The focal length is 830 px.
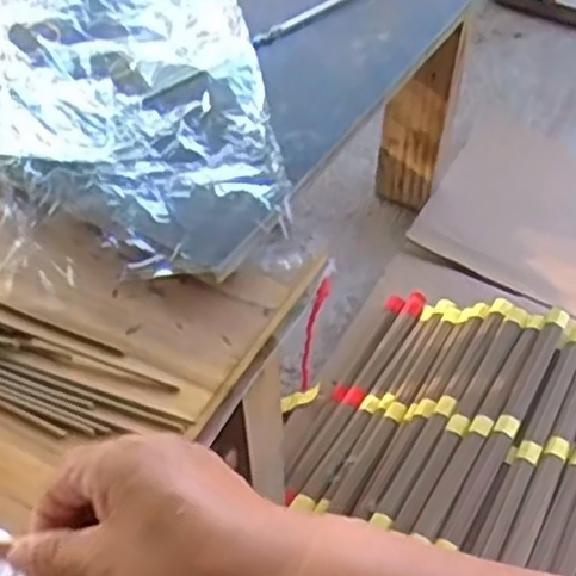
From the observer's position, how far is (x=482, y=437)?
0.76 meters

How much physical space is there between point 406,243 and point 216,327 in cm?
63.8

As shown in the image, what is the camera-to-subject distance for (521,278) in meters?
1.03

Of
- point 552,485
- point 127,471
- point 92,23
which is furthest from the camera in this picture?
point 552,485

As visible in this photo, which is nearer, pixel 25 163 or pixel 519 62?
pixel 25 163

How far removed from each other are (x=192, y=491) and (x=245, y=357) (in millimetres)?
163

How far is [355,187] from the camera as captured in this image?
1179 mm

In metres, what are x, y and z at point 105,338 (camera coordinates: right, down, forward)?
(-0.100, 0.028, 0.468)

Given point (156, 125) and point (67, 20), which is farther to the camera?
point (67, 20)

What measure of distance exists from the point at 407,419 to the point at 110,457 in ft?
1.79

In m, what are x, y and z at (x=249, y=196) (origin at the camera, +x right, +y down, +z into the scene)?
(-0.022, -0.055, 0.509)

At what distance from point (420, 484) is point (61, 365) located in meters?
0.41

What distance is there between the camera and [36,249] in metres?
0.48

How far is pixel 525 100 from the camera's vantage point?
4.308ft

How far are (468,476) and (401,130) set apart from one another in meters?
0.50

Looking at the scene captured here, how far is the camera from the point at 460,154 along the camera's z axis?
3.856 feet

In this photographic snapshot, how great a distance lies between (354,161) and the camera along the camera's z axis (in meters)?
1.21

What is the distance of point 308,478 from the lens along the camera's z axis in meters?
0.82

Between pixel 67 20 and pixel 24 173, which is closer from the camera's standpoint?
pixel 24 173

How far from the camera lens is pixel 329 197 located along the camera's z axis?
1.15 metres

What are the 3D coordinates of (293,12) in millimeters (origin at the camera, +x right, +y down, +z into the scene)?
(6, -208, 648)

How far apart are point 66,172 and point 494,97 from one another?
95.3 centimetres

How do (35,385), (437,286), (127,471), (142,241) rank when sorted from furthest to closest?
(437,286), (142,241), (35,385), (127,471)
